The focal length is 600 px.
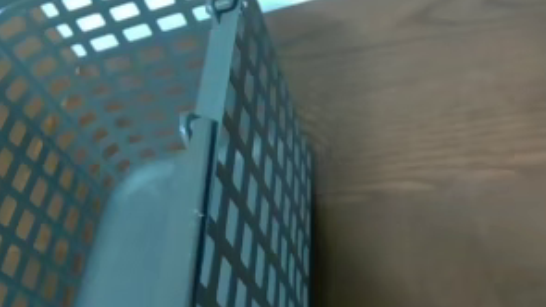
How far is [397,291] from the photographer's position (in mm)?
491

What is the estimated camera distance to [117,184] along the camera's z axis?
2.128 ft

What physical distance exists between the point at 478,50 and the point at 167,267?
19.64 inches

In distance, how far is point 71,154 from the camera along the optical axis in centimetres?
60.6

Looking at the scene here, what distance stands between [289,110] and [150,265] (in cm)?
20.7

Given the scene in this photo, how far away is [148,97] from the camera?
0.590 m

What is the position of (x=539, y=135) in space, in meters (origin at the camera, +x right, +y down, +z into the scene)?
(0.238, -0.016, 0.533)

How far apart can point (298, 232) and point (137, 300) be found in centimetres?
18.0

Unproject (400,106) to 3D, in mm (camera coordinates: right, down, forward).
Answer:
(132, -49, 621)

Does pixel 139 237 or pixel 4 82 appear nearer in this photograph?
pixel 4 82

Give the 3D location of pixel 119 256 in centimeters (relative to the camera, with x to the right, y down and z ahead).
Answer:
(-15.0, 10.0, 59.1)

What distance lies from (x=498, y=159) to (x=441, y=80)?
12.4 cm

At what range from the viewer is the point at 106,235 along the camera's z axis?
61.3cm

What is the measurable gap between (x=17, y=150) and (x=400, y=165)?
35.1cm

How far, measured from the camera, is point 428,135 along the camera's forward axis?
58.1 centimetres

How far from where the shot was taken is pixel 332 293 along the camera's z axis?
51.2cm

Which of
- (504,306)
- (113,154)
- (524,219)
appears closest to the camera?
(504,306)

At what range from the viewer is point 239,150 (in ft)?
1.089

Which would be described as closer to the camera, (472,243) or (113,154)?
(472,243)

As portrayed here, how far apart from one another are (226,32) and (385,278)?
0.891ft

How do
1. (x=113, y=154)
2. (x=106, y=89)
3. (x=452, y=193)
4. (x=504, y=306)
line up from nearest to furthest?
1. (x=504, y=306)
2. (x=452, y=193)
3. (x=106, y=89)
4. (x=113, y=154)

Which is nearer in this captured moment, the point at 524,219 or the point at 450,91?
the point at 524,219

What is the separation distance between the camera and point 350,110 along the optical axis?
64.5 cm
